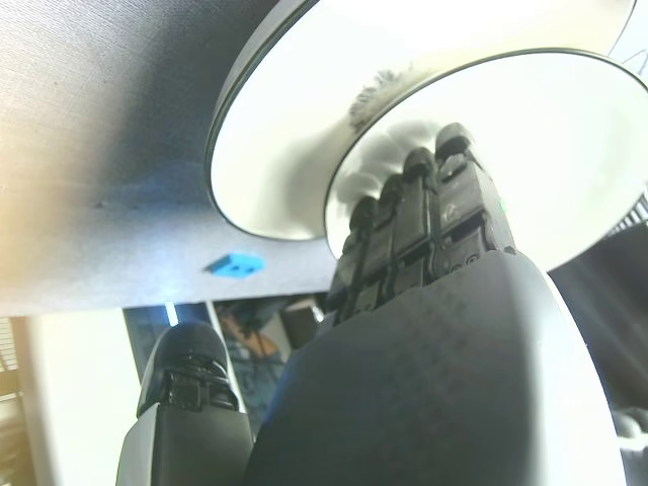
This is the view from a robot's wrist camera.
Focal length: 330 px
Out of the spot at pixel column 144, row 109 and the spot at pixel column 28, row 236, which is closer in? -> The spot at pixel column 144, row 109.
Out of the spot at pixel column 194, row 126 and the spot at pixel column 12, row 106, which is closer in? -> The spot at pixel column 12, row 106.
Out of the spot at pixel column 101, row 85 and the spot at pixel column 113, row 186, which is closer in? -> The spot at pixel column 101, row 85.
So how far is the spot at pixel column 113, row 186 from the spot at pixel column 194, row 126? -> Around 0.048 m.
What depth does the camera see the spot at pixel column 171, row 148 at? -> The depth is 0.137 m.
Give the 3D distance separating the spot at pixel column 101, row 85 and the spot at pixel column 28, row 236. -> Close to 0.095 m.
